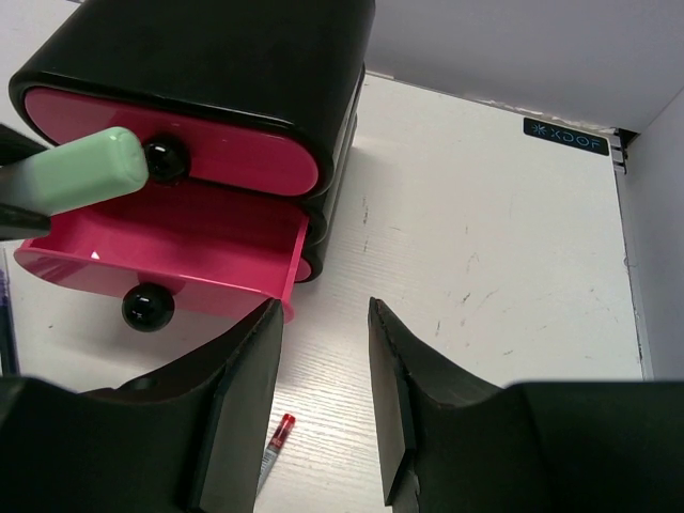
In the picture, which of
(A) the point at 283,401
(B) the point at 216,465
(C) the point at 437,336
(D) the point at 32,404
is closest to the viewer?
(D) the point at 32,404

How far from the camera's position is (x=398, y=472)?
0.260 feet

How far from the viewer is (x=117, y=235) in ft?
0.999

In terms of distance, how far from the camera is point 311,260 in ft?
1.091

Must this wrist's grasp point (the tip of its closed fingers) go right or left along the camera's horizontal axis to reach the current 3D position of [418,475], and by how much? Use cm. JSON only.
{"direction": "right", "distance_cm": 1.8}

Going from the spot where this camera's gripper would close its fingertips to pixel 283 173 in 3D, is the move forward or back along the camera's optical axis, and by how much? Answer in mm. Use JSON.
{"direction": "forward", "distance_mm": 105}

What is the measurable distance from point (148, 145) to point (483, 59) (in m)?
0.453

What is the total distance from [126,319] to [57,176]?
0.392 ft

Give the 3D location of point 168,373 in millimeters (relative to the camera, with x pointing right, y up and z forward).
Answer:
(-34, -22, 81)

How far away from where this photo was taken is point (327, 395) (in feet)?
1.097

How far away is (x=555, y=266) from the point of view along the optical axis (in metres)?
0.422

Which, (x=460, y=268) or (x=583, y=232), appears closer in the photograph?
(x=460, y=268)

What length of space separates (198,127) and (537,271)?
341mm

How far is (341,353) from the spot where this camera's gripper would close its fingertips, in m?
0.212

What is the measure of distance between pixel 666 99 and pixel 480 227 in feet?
1.026

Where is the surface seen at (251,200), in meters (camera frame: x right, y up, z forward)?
(-0.066, 0.046, 0.307)

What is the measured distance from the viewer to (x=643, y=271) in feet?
1.428

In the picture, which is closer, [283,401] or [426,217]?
[283,401]

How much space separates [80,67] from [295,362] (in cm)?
24.8

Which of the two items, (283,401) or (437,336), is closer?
(283,401)

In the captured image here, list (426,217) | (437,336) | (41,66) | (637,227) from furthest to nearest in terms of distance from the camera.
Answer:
(637,227), (426,217), (437,336), (41,66)

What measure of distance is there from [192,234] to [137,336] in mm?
106

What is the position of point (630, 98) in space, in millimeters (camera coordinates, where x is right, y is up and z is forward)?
(363, 207, 522)

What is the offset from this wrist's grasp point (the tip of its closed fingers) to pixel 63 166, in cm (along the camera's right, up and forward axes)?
(-9.6, 5.2, 0.2)

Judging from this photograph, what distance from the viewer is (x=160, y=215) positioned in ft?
1.021

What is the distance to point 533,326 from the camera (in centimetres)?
38.5

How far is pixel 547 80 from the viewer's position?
53.1 centimetres
